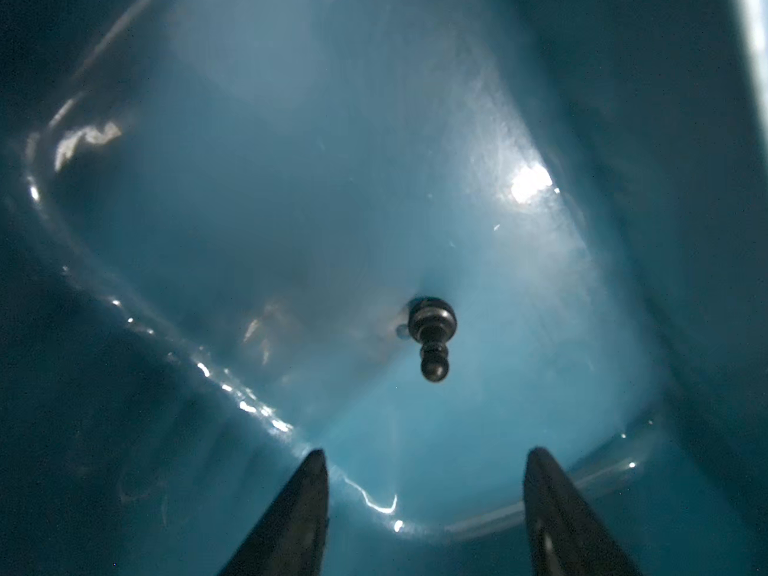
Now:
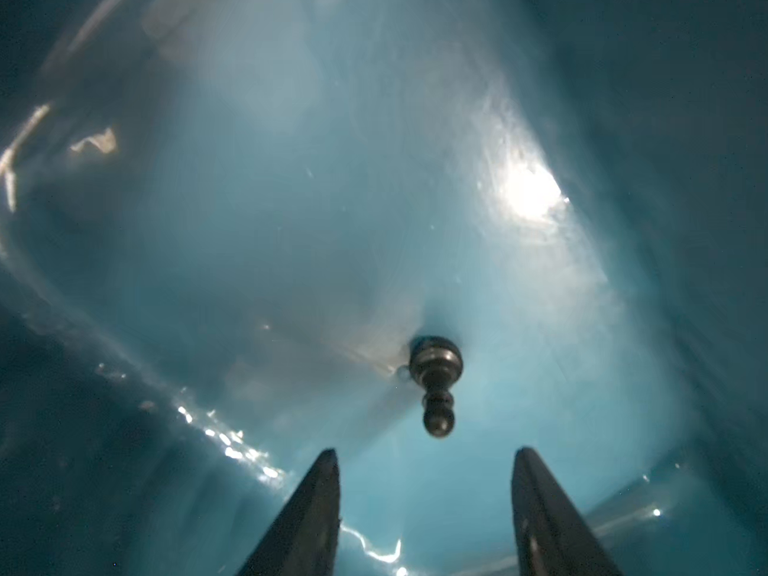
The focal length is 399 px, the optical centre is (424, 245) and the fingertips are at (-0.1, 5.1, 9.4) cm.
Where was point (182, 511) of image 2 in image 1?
[201, 457]
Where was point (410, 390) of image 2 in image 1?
[408, 345]
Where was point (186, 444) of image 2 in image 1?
[204, 397]
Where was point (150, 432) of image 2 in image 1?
[172, 385]
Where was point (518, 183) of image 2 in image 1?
[506, 156]
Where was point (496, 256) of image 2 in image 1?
[487, 224]
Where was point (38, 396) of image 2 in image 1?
[77, 344]
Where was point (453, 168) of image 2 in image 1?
[449, 143]
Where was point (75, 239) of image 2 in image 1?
[110, 205]
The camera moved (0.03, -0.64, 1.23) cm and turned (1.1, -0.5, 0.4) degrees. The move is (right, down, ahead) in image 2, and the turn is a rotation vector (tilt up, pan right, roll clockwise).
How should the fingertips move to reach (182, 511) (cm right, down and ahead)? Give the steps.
Match in image 1: (201, 457)
Lens distortion: small
Without the rotation = (201, 457) rotated by (-1.1, 0.5, -0.4) degrees = (205, 467)
Disparity in y = 467 - 511 = -44 px
Pixels from centre = 467 - 245 = 222 px
Depth = (focal length · move down - pixels from centre · move ahead) / disparity = (399 · (-0.64) - 222 · 1.23) / (-44) = (-255.36 - 273.06) / (-44) = -528.42 / (-44) = 12.0 cm
Right of the camera ≈ -7.3 cm
Down from the camera ≈ 7.5 cm
From the fingertips = (right, down, depth) - fingertips = (-7.3, 7.5, 12.0) - (-0.1, 5.1, 9.4) = (-7.2, 2.4, 2.6) cm
Between the fingers? no
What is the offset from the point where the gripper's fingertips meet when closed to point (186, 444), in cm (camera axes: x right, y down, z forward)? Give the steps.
Match in image 1: (204, 397)
Lens distortion: small
Without the rotation = (204, 397) rotated by (-1.1, 0.5, -0.4) degrees = (208, 407)
Disparity in y = 407 - 444 = -37 px
Pixels from centre = 407 - 245 = 162 px
Depth = (focal length · move down - pixels from centre · move ahead) / disparity = (399 · (-0.64) - 162 · 1.23) / (-37) = (-255.36 - 199.26) / (-37) = -454.62 / (-37) = 12.3 cm
Right of the camera ≈ -7.4 cm
Down from the camera ≈ 5.8 cm
From the fingertips = (right, down, depth) - fingertips = (-7.4, 5.8, 12.3) - (-0.1, 5.1, 9.4) = (-7.3, 0.7, 2.9) cm
Between the fingers? no
